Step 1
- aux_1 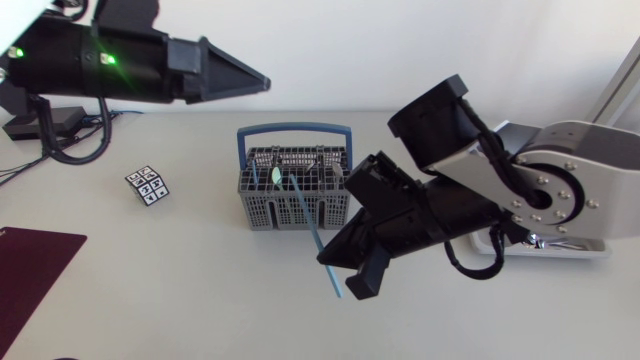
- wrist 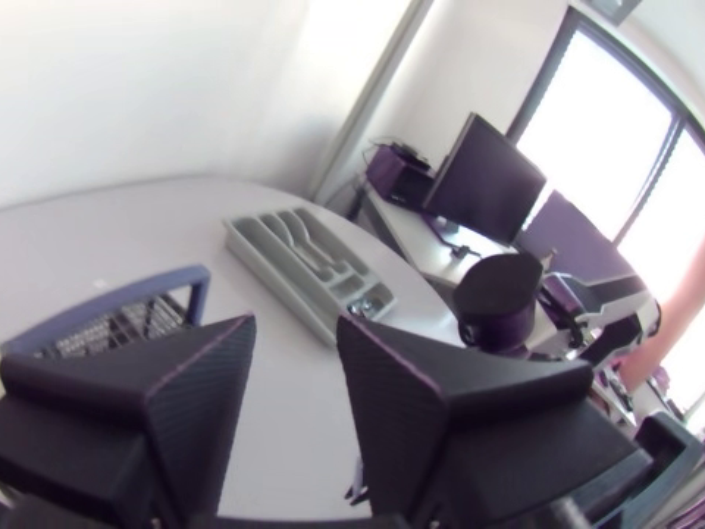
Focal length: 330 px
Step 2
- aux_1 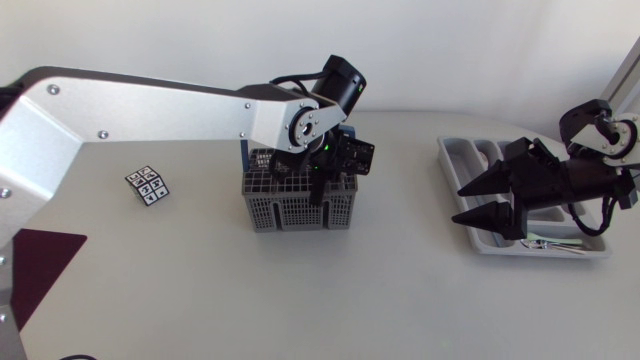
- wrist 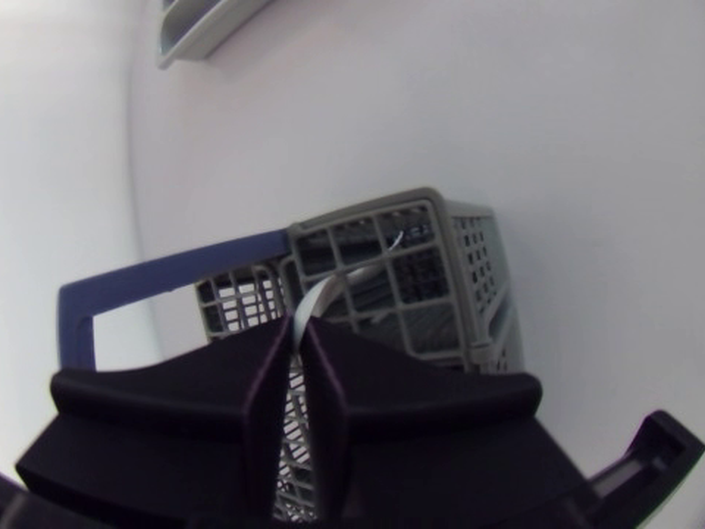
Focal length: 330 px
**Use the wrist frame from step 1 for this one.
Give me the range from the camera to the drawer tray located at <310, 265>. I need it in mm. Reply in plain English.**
The distance between the lens and the drawer tray located at <310, 265> is 747 mm.

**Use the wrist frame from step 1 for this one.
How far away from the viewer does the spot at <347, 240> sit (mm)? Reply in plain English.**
From where the picture was taken, the spot at <347, 240> is about 989 mm away.

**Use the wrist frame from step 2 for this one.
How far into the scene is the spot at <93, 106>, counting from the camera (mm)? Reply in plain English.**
The camera is separated from the spot at <93, 106> by 439 mm.

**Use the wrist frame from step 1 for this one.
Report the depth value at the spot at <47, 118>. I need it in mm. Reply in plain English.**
Measured from the camera, the spot at <47, 118> is 370 mm away.

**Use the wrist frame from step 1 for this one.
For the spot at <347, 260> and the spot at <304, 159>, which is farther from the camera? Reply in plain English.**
Between the spot at <347, 260> and the spot at <304, 159>, the more distant from the lens is the spot at <304, 159>.

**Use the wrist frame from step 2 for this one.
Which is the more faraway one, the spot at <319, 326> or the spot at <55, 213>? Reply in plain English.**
Measured from the camera, the farther of the spot at <319, 326> and the spot at <55, 213> is the spot at <55, 213>.

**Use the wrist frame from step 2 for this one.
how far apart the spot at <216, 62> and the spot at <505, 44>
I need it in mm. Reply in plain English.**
The segment joining the spot at <216, 62> and the spot at <505, 44> has a length of 322 mm.

